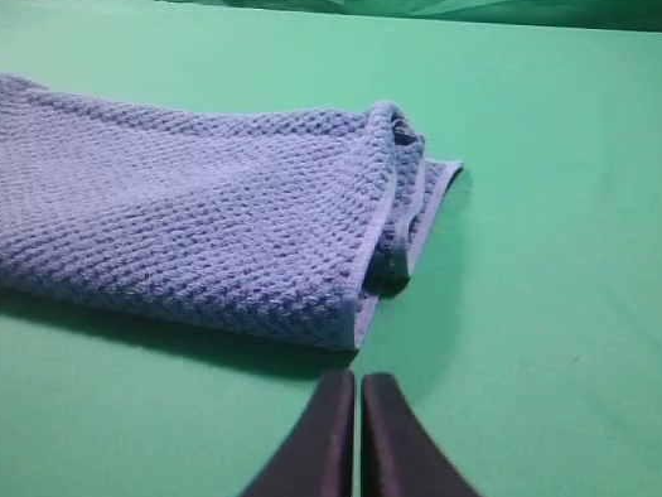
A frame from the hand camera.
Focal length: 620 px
Q1. distance pixel 250,4 and pixel 39,73
[A] 15 cm [B] 28 cm [C] 8 cm
A1. [B] 28 cm

Q2. Depth comparison between pixel 250,4 and pixel 39,73: which is farther?
[A] pixel 250,4 [B] pixel 39,73
A2. [A] pixel 250,4

Q3. distance from camera to pixel 207,23?
[A] 35 cm [B] 74 cm
A3. [B] 74 cm

